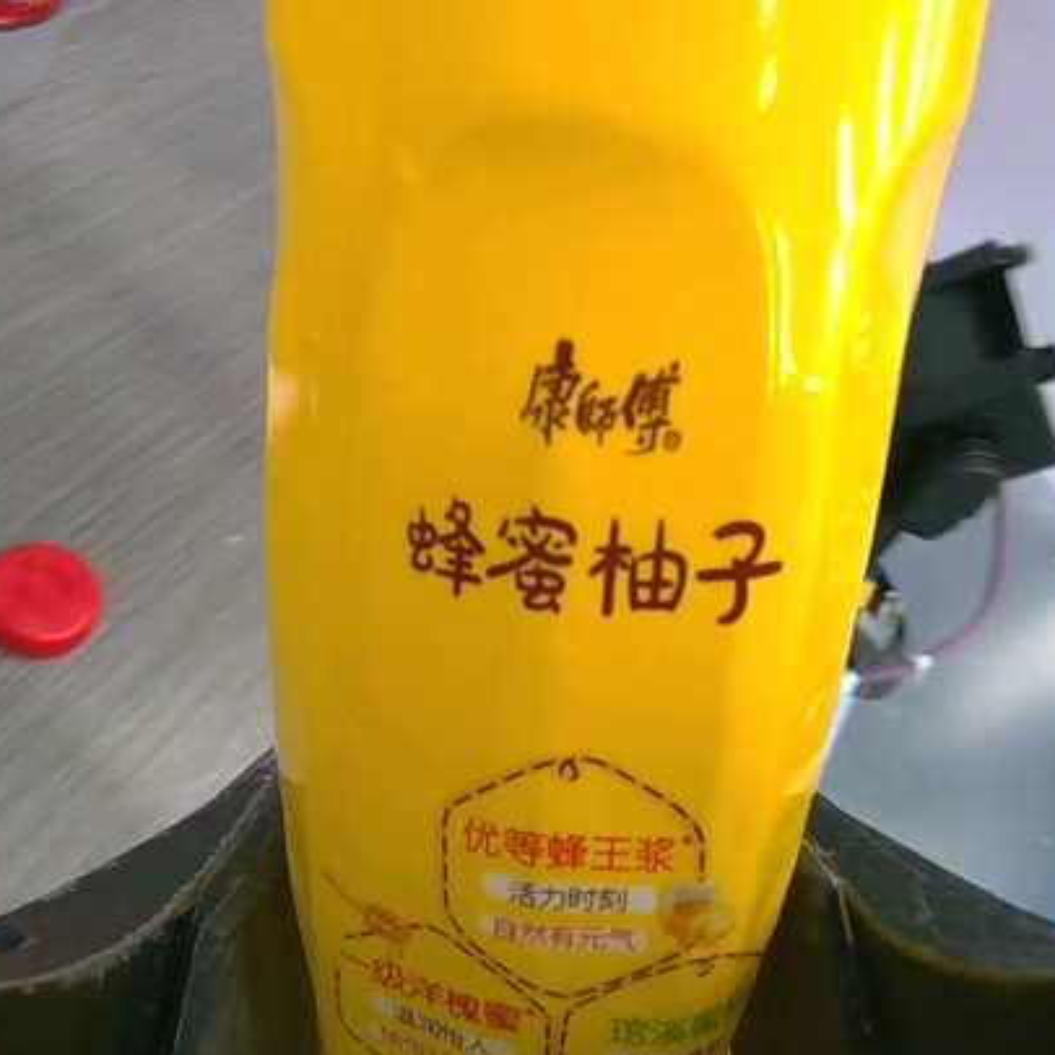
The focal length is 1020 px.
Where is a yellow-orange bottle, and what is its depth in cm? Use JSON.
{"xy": [604, 248], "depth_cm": 6.7}
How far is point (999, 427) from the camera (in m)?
0.359
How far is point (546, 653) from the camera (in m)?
0.076
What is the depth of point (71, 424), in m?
0.310
